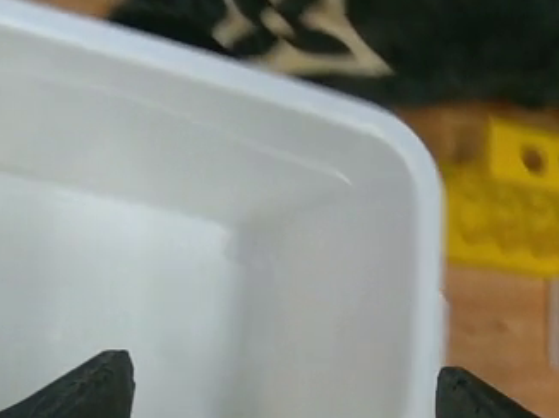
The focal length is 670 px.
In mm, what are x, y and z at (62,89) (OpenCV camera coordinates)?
(-102, -55, 325)

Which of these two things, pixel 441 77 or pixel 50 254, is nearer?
pixel 50 254

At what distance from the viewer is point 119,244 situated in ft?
1.455

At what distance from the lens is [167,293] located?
44.5 cm

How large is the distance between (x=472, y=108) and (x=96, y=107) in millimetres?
326

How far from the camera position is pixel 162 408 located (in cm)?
42.5

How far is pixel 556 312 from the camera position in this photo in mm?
539

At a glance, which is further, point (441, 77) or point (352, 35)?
point (441, 77)

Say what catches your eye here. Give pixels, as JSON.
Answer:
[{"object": "white tub", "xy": [419, 245]}]

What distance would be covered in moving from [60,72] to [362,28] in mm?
205

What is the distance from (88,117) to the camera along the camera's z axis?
35.1 cm

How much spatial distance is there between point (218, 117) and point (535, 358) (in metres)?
0.340

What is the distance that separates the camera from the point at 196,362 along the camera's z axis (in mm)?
439

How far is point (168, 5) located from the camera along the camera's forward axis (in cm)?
47.0

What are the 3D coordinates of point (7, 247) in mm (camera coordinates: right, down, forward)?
(-171, 25, 421)

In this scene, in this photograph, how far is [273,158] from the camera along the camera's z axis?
0.372 meters

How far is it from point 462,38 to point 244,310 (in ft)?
0.733

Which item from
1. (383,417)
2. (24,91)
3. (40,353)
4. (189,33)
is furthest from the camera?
(189,33)
